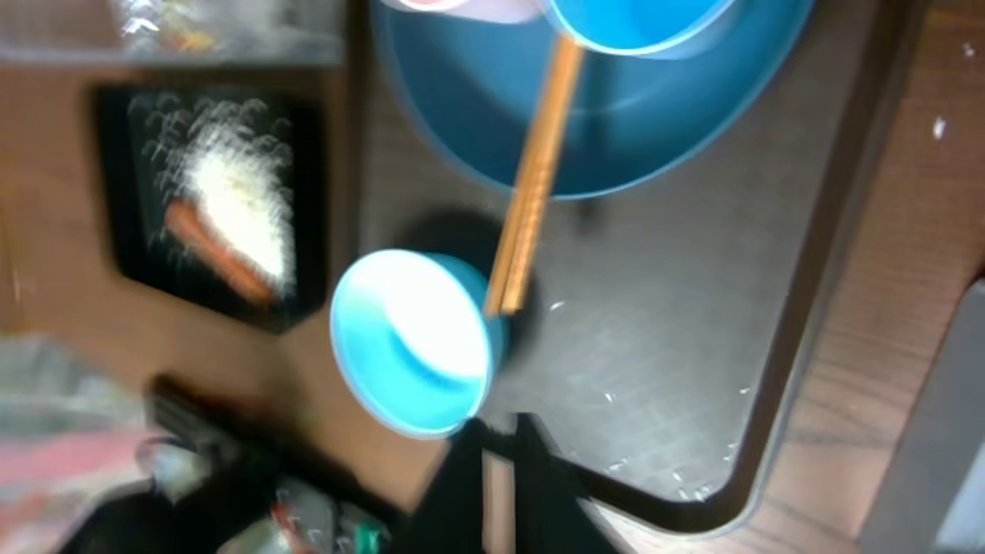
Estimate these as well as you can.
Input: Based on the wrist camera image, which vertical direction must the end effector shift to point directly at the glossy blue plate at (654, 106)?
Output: up
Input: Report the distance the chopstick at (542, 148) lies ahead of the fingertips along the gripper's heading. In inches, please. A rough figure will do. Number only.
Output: 6
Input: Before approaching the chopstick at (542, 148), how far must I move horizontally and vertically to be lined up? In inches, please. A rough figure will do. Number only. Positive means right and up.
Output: +1, +1
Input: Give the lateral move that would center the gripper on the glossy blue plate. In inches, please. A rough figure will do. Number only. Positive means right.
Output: +3
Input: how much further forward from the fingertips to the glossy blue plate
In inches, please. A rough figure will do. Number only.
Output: 7
